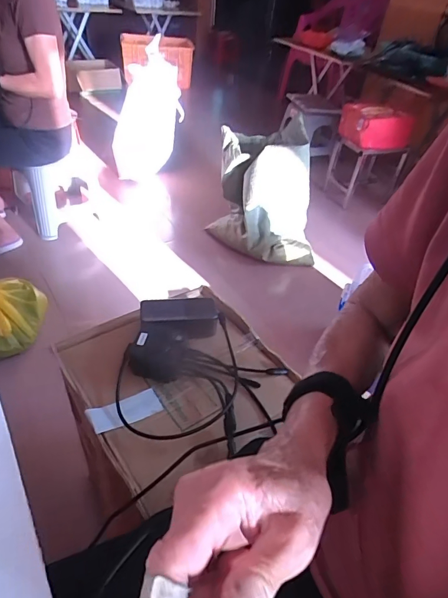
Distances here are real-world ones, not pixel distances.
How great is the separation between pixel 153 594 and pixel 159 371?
0.47 metres

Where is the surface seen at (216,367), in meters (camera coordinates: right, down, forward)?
(-0.013, 0.108, 0.638)

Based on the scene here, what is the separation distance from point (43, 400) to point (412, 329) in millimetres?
1010

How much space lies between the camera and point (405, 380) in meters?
0.26

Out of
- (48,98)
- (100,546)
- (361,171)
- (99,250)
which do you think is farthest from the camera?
(361,171)

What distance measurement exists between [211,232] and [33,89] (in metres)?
0.83

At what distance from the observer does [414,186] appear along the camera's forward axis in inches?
11.39

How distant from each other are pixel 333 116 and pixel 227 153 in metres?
1.00

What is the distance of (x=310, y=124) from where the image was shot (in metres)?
2.44

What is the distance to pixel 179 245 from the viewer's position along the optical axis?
1775mm

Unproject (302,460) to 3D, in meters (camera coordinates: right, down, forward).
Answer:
(0.046, 0.093, 0.233)

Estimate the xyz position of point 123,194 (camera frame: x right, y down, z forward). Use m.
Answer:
(-0.517, -0.538, 2.071)

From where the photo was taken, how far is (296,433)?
0.26 m

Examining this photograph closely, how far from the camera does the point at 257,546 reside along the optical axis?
0.626 feet

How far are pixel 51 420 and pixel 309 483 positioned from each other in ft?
3.08

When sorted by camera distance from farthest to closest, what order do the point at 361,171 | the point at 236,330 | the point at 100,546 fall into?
1. the point at 361,171
2. the point at 236,330
3. the point at 100,546

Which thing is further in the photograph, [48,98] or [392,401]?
[48,98]

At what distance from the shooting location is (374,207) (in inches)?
86.66

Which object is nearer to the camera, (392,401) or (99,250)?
(392,401)

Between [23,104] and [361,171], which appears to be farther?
[361,171]

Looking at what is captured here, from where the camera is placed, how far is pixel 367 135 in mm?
1910

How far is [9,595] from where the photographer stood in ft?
0.63

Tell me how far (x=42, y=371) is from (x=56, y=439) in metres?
0.24
